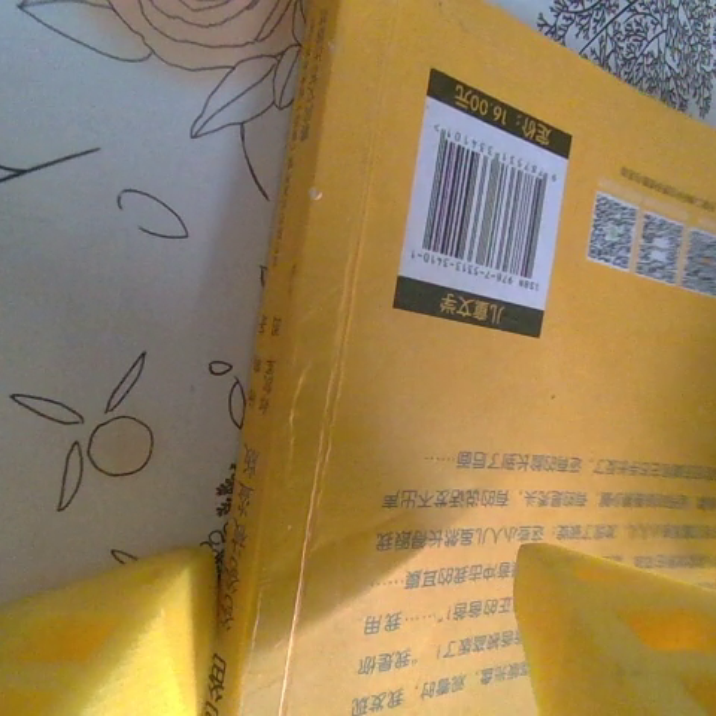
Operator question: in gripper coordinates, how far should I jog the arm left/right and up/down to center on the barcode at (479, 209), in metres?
0.020 m right, then 0.051 m up
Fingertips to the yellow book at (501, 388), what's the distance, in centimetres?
about 4.1 cm
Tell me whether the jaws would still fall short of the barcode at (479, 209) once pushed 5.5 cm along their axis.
no
